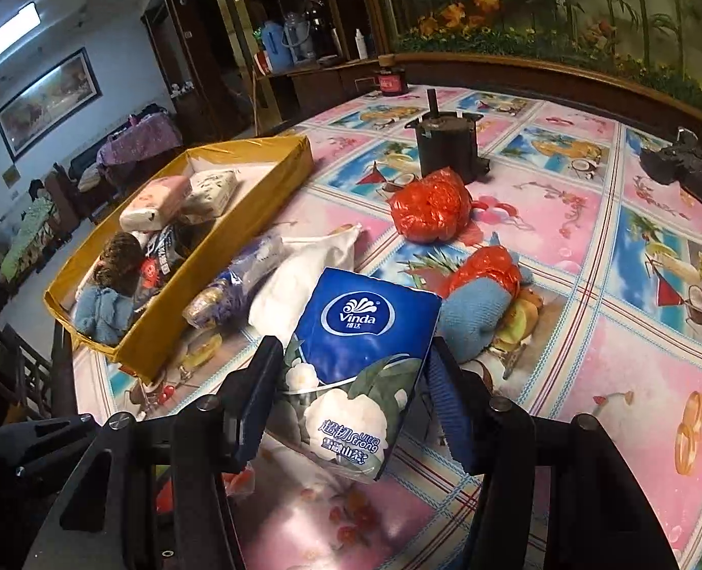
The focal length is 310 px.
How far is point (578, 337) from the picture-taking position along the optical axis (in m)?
0.14

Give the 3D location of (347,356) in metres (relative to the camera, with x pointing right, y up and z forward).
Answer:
(-0.001, -0.024, 0.105)

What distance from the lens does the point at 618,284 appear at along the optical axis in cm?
15.8

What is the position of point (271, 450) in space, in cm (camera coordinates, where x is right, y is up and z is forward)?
(-4.2, -8.8, 14.7)

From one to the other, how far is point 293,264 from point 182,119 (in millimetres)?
4683

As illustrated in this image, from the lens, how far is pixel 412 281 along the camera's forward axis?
20.7 centimetres

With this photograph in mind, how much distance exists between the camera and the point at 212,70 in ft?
9.49

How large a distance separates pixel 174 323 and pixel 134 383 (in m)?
0.06

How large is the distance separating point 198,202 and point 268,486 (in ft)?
0.95

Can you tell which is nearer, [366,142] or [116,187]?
[366,142]

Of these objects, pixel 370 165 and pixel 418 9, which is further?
pixel 418 9

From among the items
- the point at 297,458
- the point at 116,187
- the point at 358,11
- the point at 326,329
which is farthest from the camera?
the point at 116,187

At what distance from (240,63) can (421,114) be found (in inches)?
90.08

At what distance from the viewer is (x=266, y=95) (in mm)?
1935

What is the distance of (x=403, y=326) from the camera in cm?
11.0

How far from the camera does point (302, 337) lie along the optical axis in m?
0.11

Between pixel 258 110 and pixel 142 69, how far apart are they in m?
3.47

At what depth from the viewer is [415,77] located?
120.1cm

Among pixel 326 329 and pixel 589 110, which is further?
pixel 589 110

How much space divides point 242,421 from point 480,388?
6.8cm

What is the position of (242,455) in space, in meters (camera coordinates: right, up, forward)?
(-0.027, -0.044, 0.068)

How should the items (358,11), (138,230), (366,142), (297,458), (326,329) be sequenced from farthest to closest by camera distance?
(358,11)
(366,142)
(138,230)
(297,458)
(326,329)

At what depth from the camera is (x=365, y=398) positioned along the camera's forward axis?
97 mm
